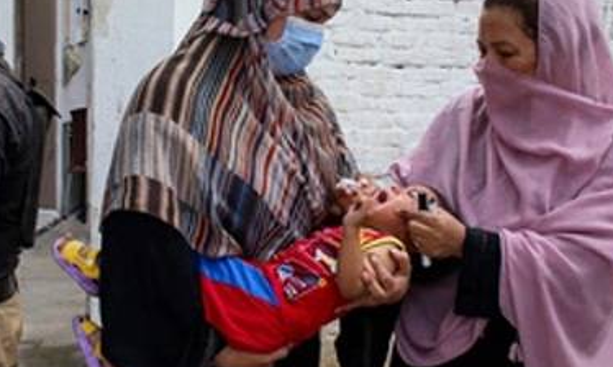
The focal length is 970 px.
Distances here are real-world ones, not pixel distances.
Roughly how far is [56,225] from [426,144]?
5794 millimetres

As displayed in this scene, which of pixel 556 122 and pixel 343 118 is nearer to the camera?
pixel 556 122

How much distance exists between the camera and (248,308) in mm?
1767

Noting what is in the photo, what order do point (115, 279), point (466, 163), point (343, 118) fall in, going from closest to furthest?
point (115, 279) → point (466, 163) → point (343, 118)

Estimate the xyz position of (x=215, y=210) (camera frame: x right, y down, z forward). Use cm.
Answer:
(-17, 5, 178)

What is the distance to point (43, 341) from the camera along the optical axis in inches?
186

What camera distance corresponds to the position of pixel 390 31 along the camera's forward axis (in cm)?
535

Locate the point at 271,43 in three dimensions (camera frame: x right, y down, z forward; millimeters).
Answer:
(-71, -278, 1951)

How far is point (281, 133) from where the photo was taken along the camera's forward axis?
1932mm

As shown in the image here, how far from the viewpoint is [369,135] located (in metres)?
5.39

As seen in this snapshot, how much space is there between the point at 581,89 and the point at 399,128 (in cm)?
343

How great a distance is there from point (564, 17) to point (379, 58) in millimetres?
3399

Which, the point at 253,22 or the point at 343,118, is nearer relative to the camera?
the point at 253,22

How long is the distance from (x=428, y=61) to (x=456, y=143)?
3.28 metres

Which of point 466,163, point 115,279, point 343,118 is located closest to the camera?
point 115,279

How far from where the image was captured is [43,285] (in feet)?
19.0

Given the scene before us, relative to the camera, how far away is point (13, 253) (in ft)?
8.20

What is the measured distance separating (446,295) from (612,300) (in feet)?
1.06

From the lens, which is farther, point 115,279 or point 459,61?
point 459,61

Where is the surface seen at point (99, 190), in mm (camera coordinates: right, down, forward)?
(-754, 27, 3501)

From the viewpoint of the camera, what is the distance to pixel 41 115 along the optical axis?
2575 mm

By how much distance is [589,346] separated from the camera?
197 centimetres

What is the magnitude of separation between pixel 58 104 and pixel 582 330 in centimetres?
655
